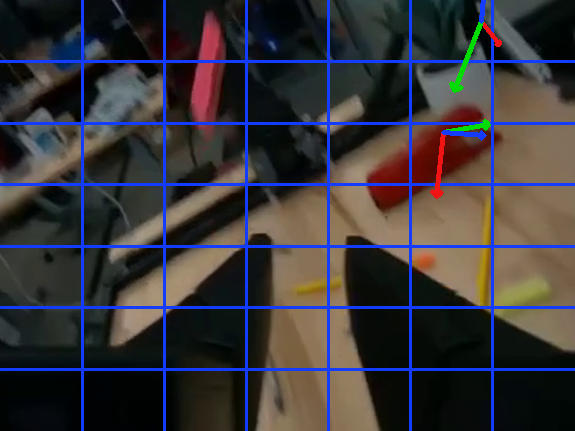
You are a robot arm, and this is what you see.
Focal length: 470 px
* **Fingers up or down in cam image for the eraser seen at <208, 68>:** up
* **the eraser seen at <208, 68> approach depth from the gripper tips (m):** 0.108
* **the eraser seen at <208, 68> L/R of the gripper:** left
